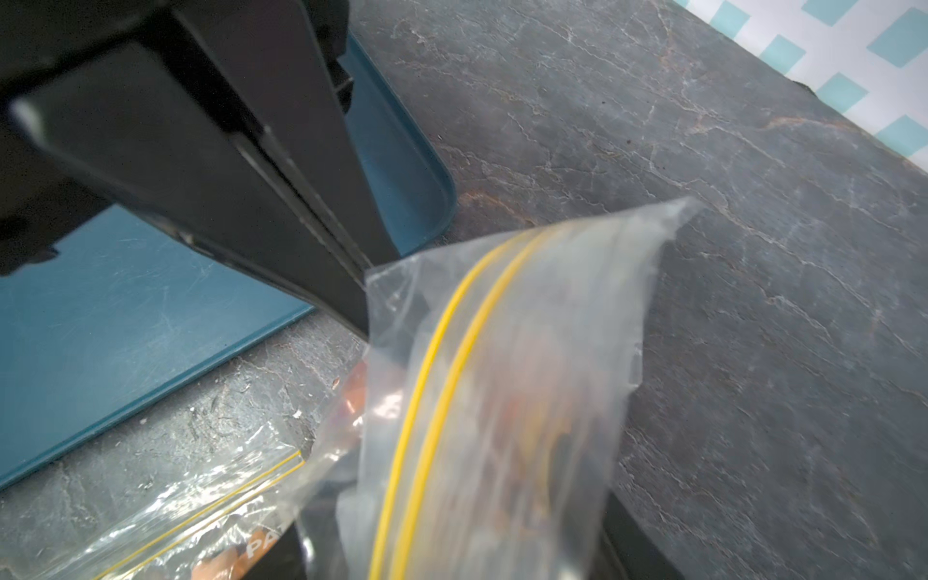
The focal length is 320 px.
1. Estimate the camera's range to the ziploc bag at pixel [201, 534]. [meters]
0.162m
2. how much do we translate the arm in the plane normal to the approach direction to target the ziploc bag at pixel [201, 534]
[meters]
0.128m to the left / 0.090m down
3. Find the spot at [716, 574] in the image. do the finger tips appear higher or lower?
higher
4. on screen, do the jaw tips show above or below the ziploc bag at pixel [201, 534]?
above
